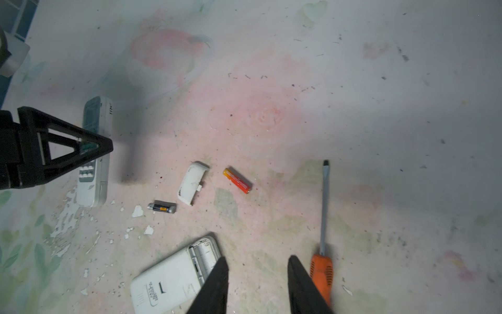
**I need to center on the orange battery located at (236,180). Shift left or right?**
Left, as far as I can tell.

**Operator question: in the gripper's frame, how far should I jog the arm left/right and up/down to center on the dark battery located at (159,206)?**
It's 13.6 cm left and 7.8 cm down.

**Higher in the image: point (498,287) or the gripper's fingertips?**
The gripper's fingertips are higher in the image.

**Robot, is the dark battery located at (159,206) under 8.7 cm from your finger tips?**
no

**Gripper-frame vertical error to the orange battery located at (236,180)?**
The gripper should go 3.4 cm down.

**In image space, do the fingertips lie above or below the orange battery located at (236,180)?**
The fingertips appear below the orange battery located at (236,180) in the camera image.

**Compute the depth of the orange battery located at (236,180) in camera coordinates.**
Approximately 23.1 cm.

